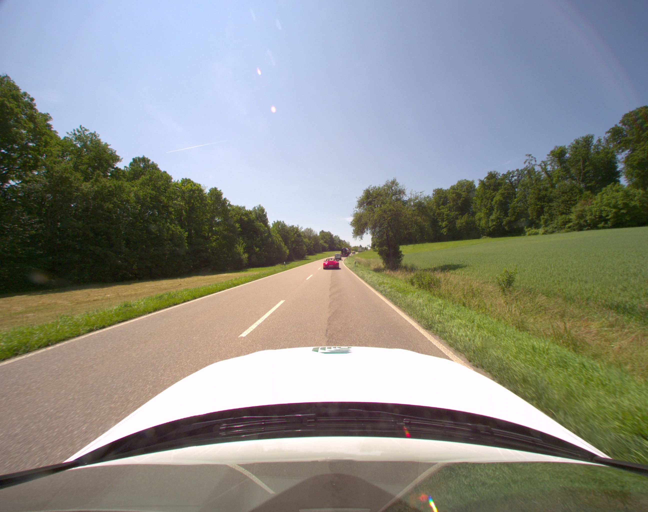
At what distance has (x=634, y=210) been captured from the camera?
66446 millimetres

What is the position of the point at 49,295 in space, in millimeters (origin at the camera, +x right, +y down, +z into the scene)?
(-23831, 3477, 20677)

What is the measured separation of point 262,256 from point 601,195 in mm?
104313

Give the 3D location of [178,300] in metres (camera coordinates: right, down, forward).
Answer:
(-5.47, 1.67, 8.87)

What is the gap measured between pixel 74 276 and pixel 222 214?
92.9 ft

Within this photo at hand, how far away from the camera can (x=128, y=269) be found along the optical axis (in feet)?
117

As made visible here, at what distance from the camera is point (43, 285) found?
27539 mm

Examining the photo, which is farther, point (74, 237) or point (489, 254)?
point (489, 254)

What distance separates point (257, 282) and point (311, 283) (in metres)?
3.91

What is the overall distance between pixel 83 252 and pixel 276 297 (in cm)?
3344

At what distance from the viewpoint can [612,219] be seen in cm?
7072

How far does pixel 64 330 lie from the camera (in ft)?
17.1

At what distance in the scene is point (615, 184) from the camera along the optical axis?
72067mm

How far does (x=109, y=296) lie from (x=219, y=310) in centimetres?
1711

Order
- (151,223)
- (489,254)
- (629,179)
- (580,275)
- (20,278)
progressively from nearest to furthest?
(580,275), (20,278), (489,254), (151,223), (629,179)

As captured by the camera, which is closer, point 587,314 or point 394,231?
point 587,314

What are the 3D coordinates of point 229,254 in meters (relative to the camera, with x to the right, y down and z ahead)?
(-22.07, -0.12, 53.94)

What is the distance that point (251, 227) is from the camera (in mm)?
74727

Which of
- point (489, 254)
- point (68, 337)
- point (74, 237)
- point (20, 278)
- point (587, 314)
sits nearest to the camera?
point (68, 337)

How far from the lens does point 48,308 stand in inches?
547

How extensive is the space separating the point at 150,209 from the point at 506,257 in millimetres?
50780

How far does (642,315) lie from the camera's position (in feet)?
27.0

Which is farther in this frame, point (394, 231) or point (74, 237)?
point (74, 237)
